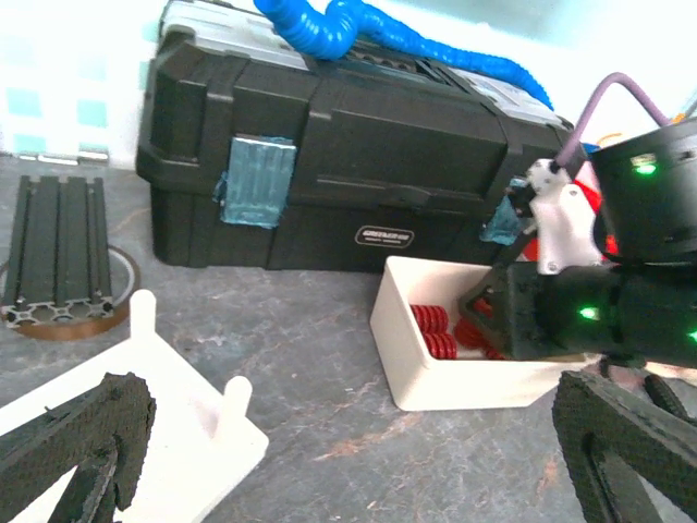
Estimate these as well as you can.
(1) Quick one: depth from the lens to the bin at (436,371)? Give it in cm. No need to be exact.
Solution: I'd say 30 centimetres.
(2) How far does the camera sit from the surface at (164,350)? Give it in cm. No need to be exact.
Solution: It's 30 centimetres away.
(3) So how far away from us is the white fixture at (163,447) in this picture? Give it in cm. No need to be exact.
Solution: Its depth is about 25 centimetres.
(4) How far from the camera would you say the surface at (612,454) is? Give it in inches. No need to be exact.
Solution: Around 3 inches.
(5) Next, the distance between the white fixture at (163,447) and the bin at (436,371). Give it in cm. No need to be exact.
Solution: I'd say 18 centimetres.
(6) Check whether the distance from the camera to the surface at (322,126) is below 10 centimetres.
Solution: No.
